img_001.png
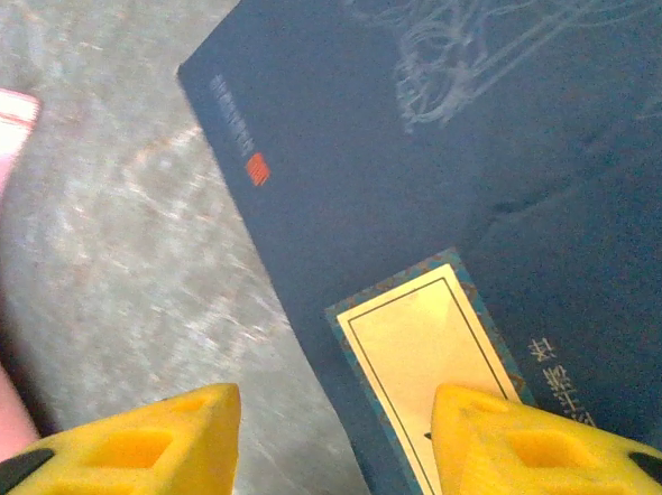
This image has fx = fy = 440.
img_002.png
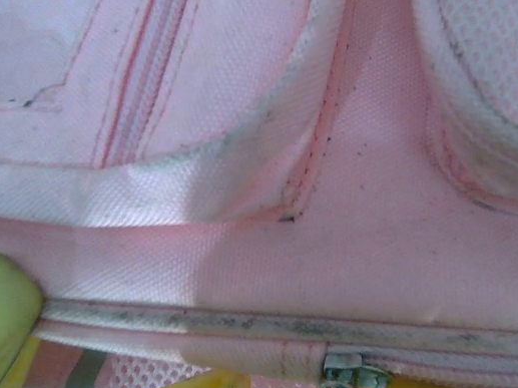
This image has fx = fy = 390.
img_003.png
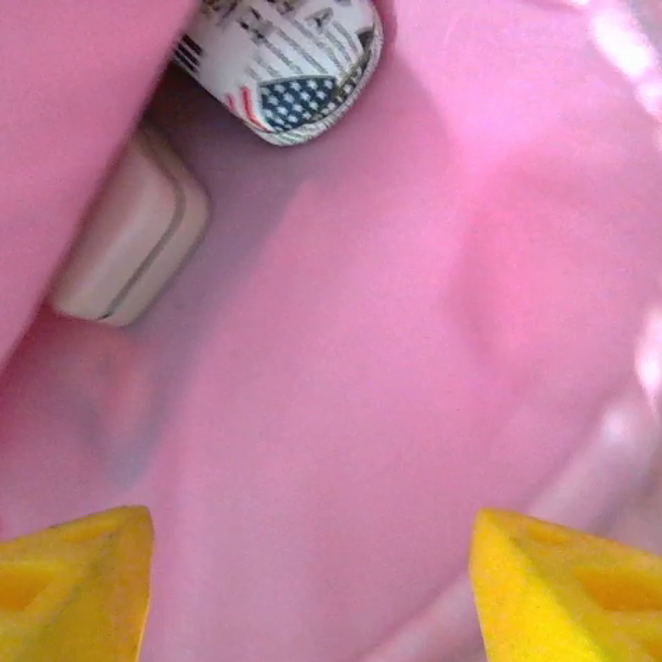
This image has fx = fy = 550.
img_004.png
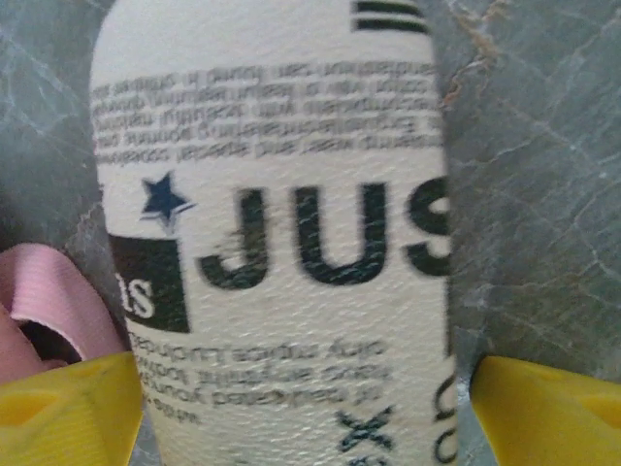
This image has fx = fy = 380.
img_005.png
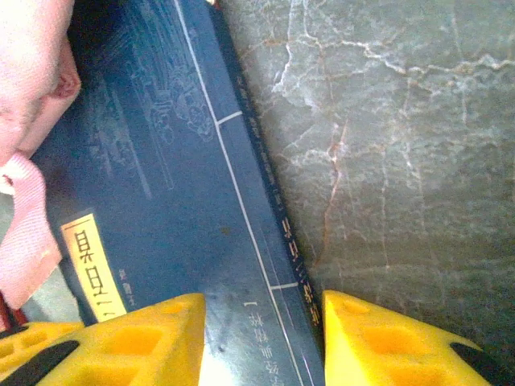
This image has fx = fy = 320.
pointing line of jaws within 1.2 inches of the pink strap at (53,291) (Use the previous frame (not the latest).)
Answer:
no
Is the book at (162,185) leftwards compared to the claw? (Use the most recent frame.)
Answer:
yes
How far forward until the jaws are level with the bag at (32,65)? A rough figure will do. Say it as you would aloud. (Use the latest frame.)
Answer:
one inch
